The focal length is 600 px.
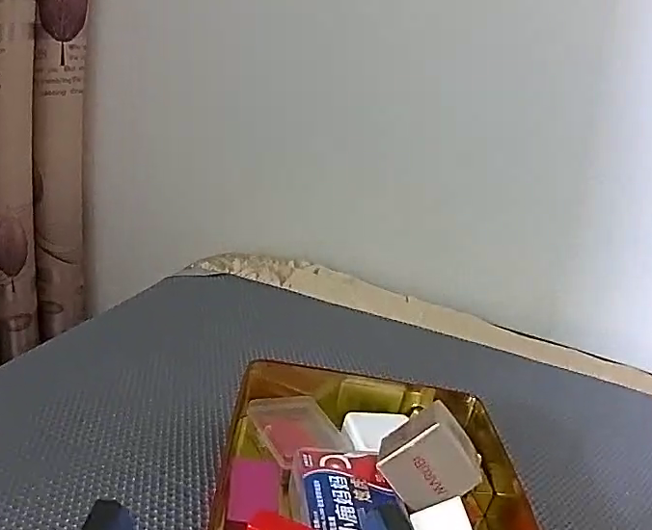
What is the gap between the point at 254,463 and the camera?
0.372 m

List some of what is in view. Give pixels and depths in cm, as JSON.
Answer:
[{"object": "beige box", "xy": [430, 471], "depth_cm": 32.8}, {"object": "white cube", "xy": [443, 528], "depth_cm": 30.8}, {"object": "blue packet", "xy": [334, 499], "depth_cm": 32.2}]

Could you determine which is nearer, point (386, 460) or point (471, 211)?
point (386, 460)

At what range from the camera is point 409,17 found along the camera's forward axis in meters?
0.699

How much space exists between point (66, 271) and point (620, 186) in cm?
80.9

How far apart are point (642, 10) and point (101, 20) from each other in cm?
75.0

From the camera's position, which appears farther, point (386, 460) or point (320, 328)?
point (320, 328)

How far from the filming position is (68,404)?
1.445 ft

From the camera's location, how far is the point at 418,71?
2.341ft

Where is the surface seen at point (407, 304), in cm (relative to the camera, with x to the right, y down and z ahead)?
(10.2, 4.7, 75.0)

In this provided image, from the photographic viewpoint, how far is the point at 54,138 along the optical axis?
82.7cm

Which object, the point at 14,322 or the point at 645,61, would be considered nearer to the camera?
the point at 645,61

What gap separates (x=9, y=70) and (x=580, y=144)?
0.745 m

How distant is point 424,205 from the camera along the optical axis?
0.754 meters

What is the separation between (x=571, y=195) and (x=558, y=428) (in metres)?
0.297

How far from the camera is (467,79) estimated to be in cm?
69.6

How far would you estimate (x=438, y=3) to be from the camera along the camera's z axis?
2.241ft

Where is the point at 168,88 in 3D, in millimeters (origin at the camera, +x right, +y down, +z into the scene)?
(-220, -261, 828)
